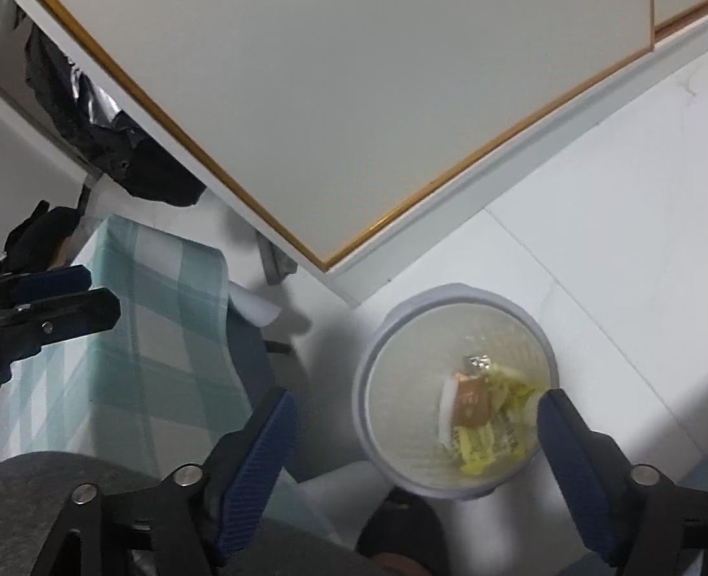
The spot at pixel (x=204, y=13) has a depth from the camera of 30 centimeters.
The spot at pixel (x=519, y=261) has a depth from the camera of 60 centimeters.
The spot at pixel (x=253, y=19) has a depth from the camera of 32 centimeters.
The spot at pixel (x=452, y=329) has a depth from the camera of 42 centimeters.
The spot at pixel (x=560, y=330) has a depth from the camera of 52 centimeters.
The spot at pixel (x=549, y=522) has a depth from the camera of 42 centimeters.
